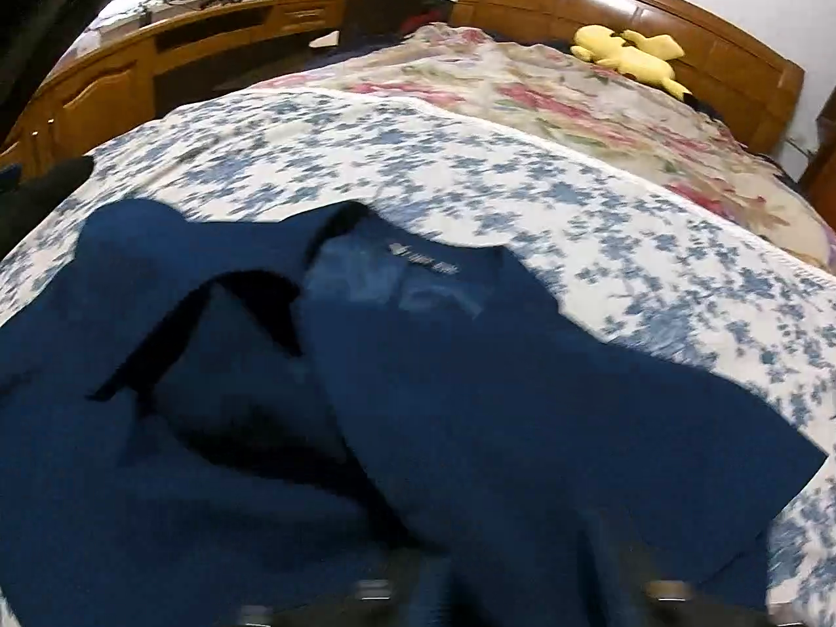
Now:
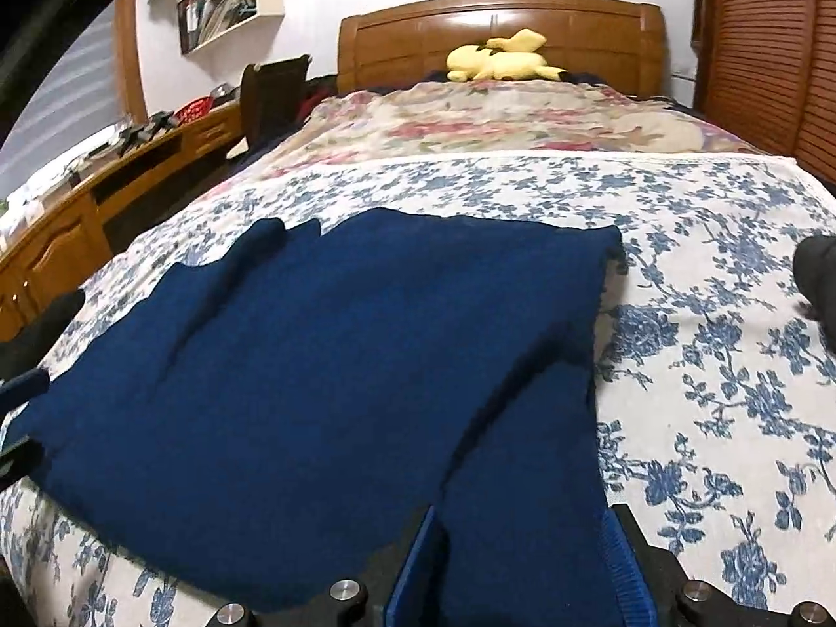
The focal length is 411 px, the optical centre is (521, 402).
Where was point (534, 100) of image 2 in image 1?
[653, 111]
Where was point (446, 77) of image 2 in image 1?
[569, 49]
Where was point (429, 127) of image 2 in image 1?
[542, 99]
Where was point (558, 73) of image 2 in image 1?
[683, 92]
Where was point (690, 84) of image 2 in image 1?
[802, 159]
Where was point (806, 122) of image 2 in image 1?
out of view
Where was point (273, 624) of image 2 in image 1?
on the gripper
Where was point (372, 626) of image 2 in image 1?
on the gripper
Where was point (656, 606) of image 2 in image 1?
on the gripper
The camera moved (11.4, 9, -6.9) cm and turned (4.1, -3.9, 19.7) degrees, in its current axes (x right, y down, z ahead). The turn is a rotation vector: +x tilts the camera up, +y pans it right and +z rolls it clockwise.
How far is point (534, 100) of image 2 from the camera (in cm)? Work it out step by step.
In image 1: (653, 111)
Lens distortion: too large to triangulate
Depth by eye ~ 116.5 cm
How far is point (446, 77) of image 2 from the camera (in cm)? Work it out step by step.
In image 1: (569, 49)
Lens distortion: too large to triangulate
Depth by eye ~ 129.5 cm
